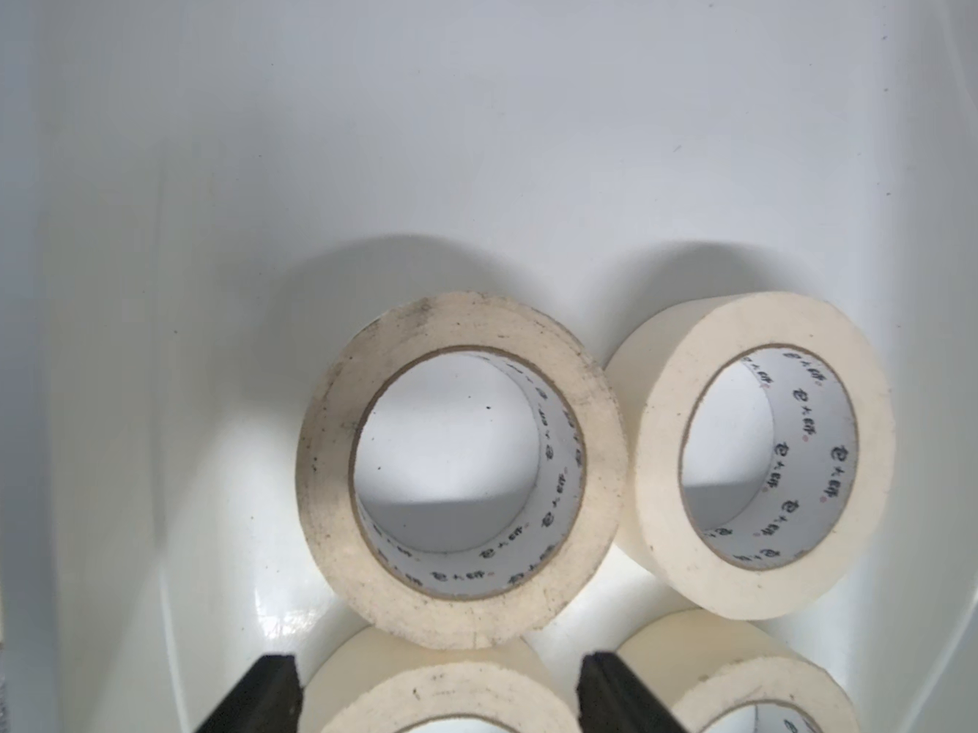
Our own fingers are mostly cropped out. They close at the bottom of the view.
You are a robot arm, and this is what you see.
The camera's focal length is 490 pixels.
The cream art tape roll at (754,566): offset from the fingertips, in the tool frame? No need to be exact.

12 centimeters right, 5 centimeters down and 8 centimeters forward

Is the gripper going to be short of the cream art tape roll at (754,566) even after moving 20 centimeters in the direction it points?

no

